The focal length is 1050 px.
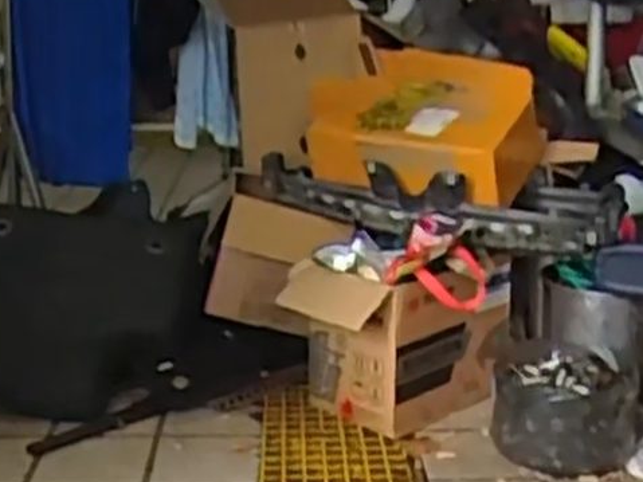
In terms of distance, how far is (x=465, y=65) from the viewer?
238.8 cm

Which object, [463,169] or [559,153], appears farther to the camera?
[559,153]

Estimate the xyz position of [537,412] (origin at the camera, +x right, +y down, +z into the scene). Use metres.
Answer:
(0.393, 0.312, 1.936)

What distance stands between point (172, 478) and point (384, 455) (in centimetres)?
41.3

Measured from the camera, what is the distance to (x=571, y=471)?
6.400 ft

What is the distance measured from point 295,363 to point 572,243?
27.07 inches

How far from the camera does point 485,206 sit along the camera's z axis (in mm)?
2258

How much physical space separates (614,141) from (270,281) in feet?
3.00

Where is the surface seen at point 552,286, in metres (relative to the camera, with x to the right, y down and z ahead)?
(0.491, 0.096, 2.249)

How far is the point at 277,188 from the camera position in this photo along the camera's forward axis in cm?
250.0

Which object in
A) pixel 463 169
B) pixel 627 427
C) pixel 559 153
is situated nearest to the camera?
pixel 627 427

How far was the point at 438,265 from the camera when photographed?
2.09 metres

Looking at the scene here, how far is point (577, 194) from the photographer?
2379mm

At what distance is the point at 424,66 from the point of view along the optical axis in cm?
237.8

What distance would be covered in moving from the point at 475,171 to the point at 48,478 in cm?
105.3

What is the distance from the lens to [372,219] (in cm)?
232.8

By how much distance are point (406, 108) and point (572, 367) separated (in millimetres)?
730

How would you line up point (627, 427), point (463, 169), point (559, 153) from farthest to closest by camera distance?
point (559, 153)
point (463, 169)
point (627, 427)

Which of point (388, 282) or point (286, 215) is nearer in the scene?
point (388, 282)

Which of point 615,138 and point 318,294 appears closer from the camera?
point 318,294

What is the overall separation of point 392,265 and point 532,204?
0.40 m

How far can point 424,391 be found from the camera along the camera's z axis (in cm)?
214.5

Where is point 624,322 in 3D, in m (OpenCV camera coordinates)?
(0.610, 0.164, 2.132)
